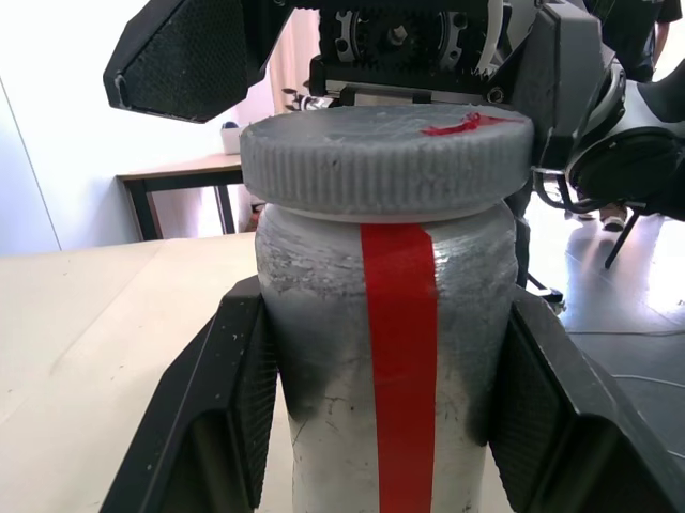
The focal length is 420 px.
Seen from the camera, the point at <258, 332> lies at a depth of 7.2 centimetres.
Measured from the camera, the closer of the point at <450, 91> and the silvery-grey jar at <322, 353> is the silvery-grey jar at <322, 353>.
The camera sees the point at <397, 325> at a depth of 6.2 centimetres.
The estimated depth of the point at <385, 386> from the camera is 6.7 centimetres.
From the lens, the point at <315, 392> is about 7.3 centimetres away.
